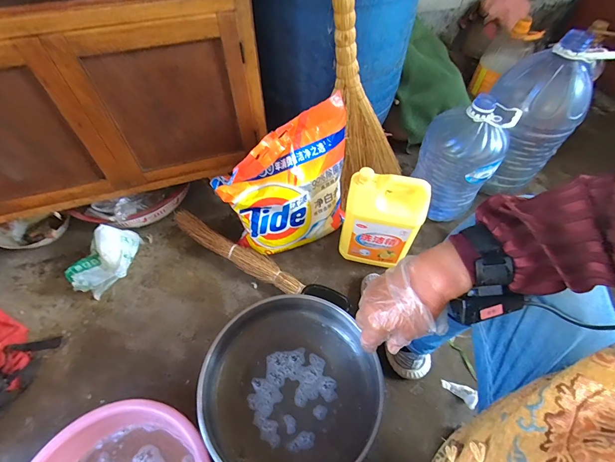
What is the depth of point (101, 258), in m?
0.754
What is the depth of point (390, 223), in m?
0.726
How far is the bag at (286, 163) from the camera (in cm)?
75.5
